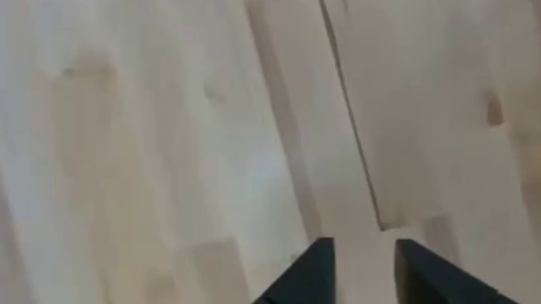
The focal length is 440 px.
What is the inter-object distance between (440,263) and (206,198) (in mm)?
207

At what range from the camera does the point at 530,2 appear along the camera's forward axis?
0.246 m

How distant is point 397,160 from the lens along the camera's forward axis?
10.19 inches

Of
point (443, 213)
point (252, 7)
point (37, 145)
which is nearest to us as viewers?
point (443, 213)

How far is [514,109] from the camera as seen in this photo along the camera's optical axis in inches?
9.72

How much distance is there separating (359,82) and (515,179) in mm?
110

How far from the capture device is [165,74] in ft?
0.934

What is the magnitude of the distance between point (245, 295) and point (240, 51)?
14.9 cm

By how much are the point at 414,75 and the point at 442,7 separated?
43 mm

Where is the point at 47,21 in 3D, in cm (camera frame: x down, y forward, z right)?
(-8.0, 29.8, -13.5)

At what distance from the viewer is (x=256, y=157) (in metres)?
0.274

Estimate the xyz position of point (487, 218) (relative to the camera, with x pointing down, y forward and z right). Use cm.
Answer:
(4.0, 24.9, 13.0)

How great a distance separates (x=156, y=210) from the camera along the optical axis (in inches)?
11.21

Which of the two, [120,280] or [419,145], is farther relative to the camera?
[120,280]

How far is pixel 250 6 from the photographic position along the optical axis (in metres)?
0.276

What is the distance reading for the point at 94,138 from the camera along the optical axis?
292 millimetres

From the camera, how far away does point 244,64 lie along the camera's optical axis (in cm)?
27.6

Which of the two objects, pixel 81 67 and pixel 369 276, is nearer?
pixel 369 276

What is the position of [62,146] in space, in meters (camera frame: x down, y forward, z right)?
(-0.003, 0.296, -0.128)

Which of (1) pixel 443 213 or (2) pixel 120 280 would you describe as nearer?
(1) pixel 443 213

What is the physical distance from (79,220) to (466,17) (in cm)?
26.7

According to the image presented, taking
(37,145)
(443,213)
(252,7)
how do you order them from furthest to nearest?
1. (37,145)
2. (252,7)
3. (443,213)

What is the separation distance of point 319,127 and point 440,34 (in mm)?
90
